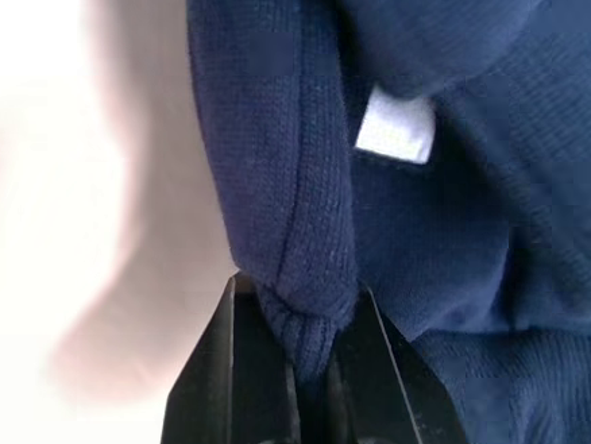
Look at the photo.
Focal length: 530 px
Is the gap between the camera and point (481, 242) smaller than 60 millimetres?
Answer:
No
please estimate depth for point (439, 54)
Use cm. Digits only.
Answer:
6.9
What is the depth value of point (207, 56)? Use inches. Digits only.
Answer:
2.9
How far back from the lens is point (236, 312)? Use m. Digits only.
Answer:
0.071
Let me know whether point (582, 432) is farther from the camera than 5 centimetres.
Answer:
Yes
